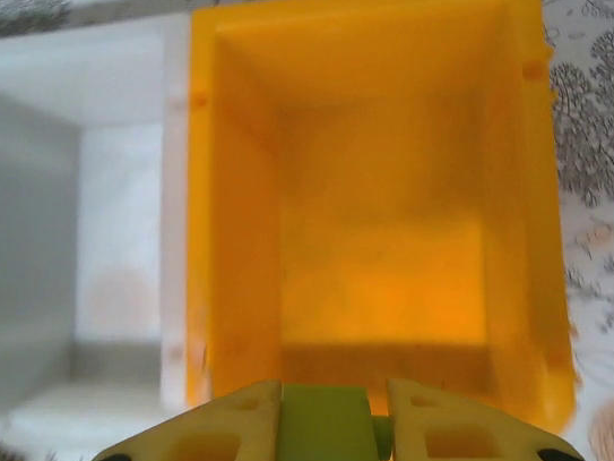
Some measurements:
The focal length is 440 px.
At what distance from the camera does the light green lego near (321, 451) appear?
About 6.5 centimeters.
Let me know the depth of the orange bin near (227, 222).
About 16.6 centimeters.
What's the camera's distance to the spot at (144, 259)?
About 24.3 centimeters.
